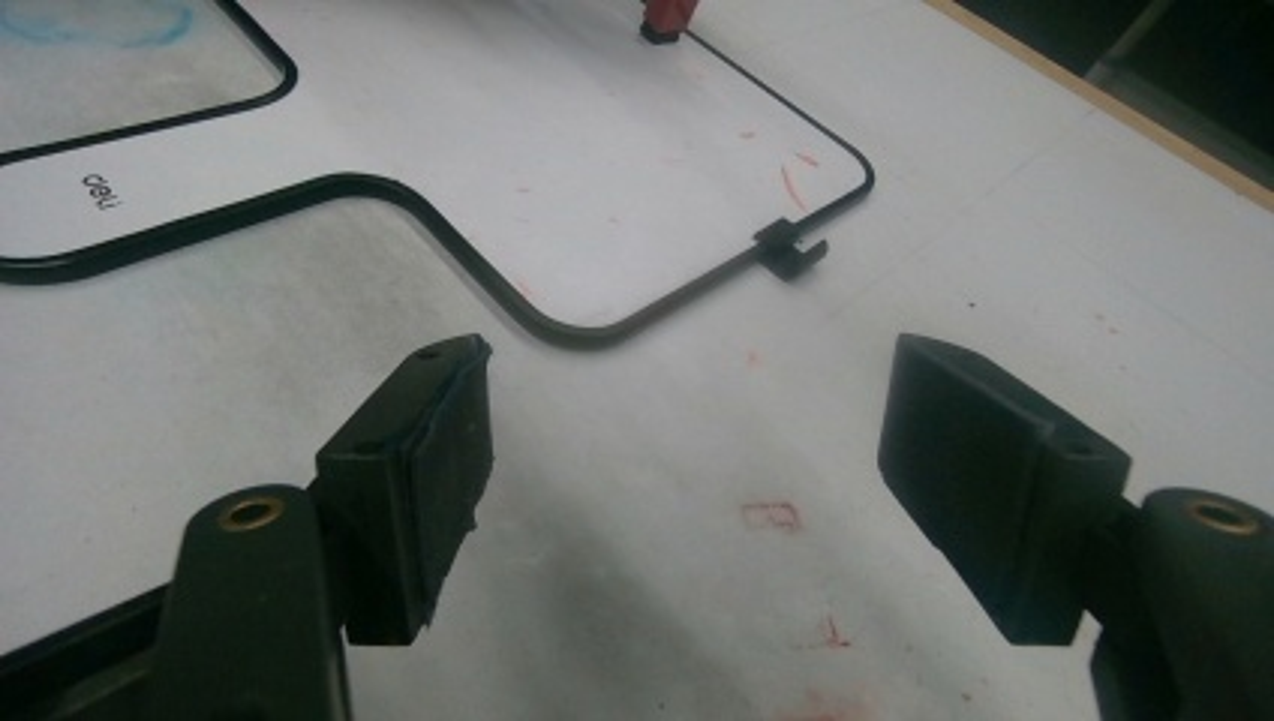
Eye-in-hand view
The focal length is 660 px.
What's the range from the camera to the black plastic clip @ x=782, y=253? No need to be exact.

20 cm.

